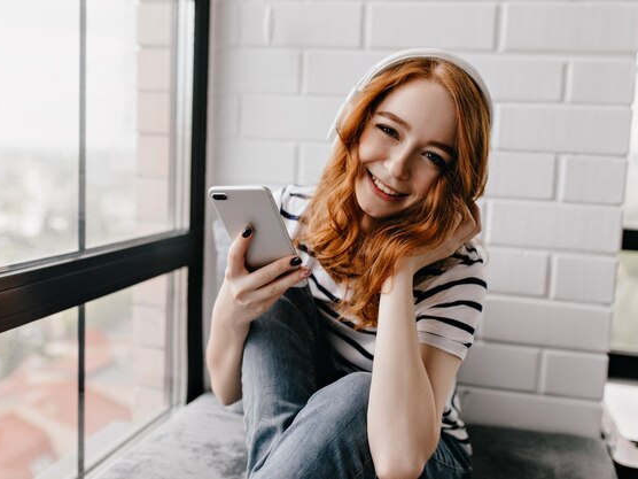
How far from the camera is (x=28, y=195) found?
104 centimetres

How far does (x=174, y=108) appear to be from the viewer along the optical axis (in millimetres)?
1528

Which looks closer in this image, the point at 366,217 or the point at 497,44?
the point at 366,217

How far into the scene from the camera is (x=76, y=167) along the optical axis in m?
1.16

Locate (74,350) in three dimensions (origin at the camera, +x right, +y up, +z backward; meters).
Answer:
(-0.45, -0.20, -1.19)

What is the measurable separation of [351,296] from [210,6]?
84cm

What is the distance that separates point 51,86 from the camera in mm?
1078

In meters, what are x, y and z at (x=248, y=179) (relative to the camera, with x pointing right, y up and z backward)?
(-0.17, 0.15, -1.59)

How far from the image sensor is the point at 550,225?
1430mm

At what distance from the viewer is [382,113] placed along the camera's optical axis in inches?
40.2

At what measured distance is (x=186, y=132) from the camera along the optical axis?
5.10 feet

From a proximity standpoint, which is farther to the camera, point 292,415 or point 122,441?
point 122,441

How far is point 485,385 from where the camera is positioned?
1.51 metres

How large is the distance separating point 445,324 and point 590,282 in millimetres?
548

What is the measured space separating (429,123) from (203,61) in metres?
0.77

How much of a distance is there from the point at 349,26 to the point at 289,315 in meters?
0.72

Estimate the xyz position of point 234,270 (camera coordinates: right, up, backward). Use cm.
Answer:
(-13, -5, -104)

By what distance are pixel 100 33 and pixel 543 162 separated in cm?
94

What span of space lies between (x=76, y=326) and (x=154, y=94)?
21.8 inches

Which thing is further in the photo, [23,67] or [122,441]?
[122,441]

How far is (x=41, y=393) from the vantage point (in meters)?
1.11
